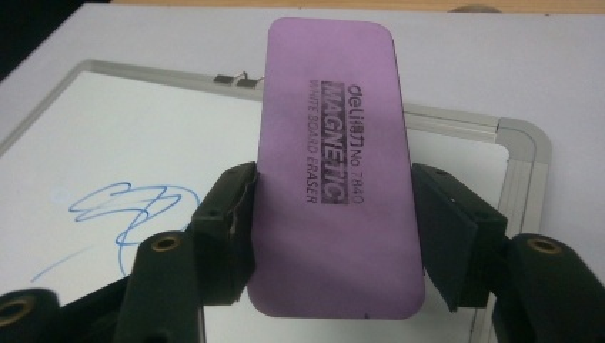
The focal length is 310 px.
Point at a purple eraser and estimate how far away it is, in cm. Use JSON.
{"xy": [334, 232], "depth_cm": 8.7}
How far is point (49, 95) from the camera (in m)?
0.340
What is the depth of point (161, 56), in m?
0.333
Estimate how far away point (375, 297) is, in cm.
8.1
